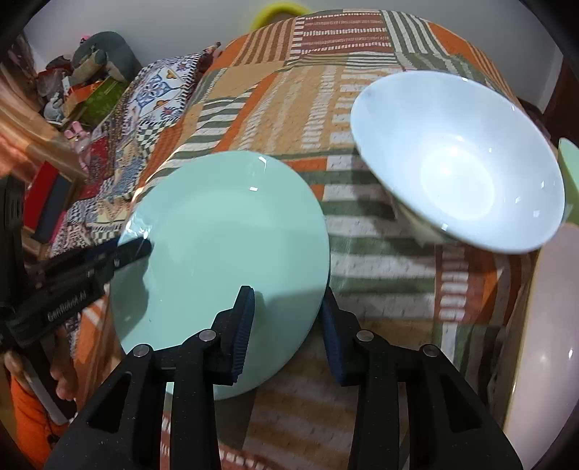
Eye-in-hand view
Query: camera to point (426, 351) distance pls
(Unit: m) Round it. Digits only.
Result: 0.06
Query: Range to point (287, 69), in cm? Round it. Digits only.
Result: 26
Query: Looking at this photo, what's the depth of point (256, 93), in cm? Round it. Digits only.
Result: 24
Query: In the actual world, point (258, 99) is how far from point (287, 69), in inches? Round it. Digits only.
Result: 4
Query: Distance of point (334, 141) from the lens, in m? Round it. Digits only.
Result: 0.16
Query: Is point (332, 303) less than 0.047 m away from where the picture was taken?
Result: No.
